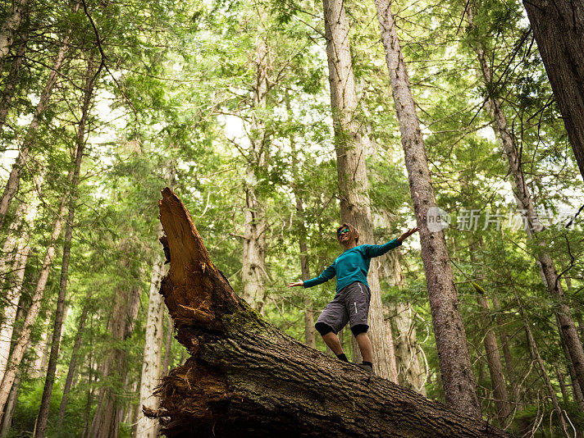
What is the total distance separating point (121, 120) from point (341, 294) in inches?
461

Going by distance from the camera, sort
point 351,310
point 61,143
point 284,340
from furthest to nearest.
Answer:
1. point 61,143
2. point 351,310
3. point 284,340

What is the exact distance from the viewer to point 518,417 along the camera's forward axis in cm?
1435

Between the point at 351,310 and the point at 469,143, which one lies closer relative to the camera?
the point at 351,310

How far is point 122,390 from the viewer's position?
1459 centimetres

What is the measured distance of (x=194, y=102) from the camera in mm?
10674

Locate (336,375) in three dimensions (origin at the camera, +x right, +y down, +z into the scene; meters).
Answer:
(0.34, 1.20, 3.00)

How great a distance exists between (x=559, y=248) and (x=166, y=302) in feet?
28.7

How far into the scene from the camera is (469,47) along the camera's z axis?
34.7 ft

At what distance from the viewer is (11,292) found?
13367mm

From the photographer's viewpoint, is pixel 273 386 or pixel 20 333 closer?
pixel 273 386

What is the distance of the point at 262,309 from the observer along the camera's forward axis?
996cm

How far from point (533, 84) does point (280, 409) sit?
535cm

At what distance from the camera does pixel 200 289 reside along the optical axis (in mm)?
2953

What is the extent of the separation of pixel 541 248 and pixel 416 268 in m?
10.8

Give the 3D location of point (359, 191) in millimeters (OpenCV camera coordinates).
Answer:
(1251, -511, 7271)

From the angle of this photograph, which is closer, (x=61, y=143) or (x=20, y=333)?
(x=61, y=143)

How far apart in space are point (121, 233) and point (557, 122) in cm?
1310

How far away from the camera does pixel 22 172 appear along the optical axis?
27.0 feet

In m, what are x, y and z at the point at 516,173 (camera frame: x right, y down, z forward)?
(5.10, -1.04, 9.02)

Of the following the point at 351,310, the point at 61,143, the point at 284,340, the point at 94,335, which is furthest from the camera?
the point at 94,335

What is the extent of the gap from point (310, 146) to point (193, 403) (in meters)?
7.01

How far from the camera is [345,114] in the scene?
801 cm
